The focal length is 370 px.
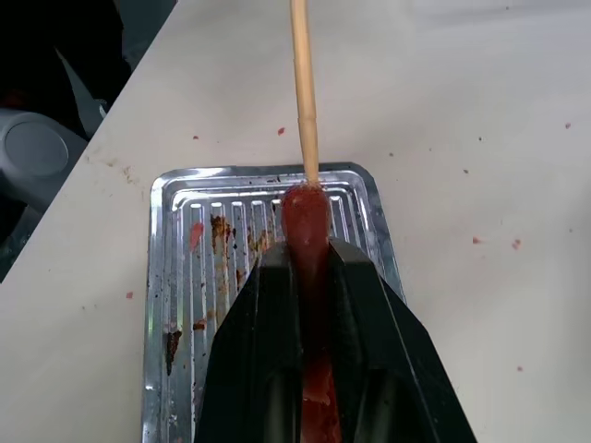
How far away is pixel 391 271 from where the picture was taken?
198 millimetres

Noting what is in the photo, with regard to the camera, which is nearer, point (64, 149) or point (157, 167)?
point (157, 167)

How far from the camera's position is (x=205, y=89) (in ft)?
0.82

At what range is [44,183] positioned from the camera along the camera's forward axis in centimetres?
34.3

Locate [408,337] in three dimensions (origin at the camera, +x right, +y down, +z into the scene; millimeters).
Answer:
(21, 20, 63)

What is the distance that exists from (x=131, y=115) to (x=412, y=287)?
205 millimetres

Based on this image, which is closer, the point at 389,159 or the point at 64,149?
the point at 389,159

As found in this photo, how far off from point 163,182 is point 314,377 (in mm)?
156

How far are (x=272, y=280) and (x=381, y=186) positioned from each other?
17.3 cm

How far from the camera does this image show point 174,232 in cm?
19.9

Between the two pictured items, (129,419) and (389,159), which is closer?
(129,419)

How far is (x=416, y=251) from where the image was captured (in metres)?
0.22

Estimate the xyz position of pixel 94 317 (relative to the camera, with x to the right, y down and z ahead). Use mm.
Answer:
(-97, 48, 181)

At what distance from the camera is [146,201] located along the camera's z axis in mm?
210

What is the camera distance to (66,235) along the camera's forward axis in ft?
0.65

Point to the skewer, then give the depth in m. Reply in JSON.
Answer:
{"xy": [302, 83], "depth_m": 0.096}

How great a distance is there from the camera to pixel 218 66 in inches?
10.19

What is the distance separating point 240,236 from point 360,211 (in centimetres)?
7.1

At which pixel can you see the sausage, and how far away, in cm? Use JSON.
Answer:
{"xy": [305, 232], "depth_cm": 8.4}
